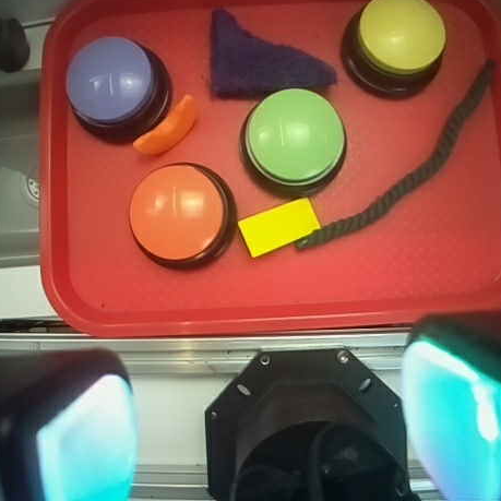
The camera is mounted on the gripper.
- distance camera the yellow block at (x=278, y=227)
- I'd say 29.2 cm.
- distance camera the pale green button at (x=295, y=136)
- I'd say 27.8 cm.
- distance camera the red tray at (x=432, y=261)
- I'd say 30.6 cm.
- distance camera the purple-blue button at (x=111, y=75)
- I'd say 27.7 cm.
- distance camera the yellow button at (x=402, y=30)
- I'd say 27.9 cm.
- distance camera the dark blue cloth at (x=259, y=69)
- I'd say 30.5 cm.
